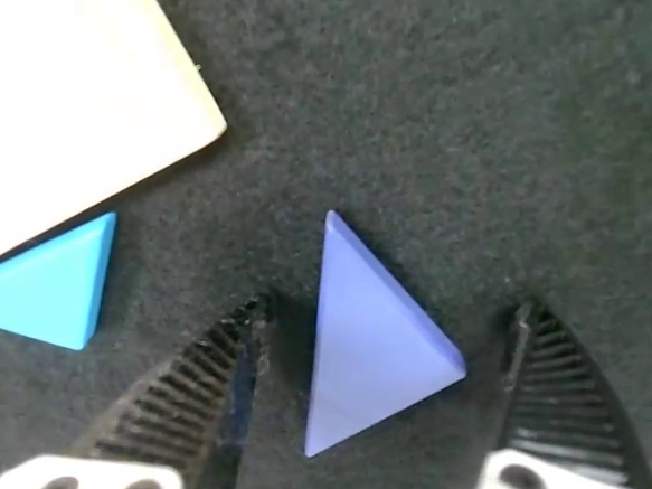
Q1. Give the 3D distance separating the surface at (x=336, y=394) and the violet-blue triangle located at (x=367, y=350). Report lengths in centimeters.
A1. around 1.5 centimeters

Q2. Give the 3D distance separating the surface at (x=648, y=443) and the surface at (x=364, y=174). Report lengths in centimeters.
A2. around 11.3 centimeters

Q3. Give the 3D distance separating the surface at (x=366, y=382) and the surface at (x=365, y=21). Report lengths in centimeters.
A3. around 7.8 centimeters

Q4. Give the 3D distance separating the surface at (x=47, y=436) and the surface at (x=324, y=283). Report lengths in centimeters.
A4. around 9.3 centimeters

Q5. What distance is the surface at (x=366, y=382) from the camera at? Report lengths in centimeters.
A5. around 12.0 centimeters

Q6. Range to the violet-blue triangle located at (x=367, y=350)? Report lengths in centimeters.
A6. around 11.6 centimeters

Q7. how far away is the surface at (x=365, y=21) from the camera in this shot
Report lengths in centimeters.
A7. around 9.3 centimeters

